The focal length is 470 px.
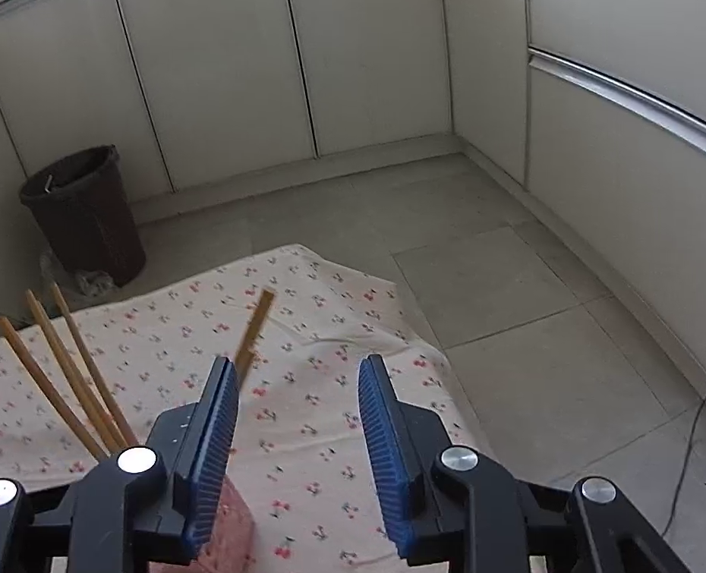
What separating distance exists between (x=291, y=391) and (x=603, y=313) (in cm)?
65.6

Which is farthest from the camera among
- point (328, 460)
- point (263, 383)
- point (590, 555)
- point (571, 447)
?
point (571, 447)

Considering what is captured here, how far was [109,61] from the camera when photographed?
0.926m

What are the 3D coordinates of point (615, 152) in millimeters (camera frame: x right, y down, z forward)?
(439, -211, 663)

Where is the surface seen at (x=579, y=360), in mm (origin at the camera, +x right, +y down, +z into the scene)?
(389, 130, 728)

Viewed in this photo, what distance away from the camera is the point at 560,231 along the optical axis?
38.02 inches

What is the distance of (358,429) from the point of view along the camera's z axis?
1.273ft

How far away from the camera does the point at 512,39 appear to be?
2.733 ft

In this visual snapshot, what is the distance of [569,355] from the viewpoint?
741 millimetres

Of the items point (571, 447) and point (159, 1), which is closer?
point (571, 447)

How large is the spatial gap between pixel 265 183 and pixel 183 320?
81.8 centimetres

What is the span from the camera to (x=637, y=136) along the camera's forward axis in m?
0.598

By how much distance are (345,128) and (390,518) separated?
1226mm

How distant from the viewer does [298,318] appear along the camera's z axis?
49.4 centimetres

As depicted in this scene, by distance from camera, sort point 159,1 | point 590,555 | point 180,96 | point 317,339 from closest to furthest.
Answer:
1. point 590,555
2. point 317,339
3. point 159,1
4. point 180,96

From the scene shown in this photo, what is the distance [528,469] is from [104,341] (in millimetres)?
582

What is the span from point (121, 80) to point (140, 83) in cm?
4.8

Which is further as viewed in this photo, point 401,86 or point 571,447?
point 401,86

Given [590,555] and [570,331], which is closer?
[590,555]

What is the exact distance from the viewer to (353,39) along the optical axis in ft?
3.483

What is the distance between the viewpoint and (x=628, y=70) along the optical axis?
563mm

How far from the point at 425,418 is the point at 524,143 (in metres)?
0.974

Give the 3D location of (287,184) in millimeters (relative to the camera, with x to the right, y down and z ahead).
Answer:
(-181, -285, 1275)
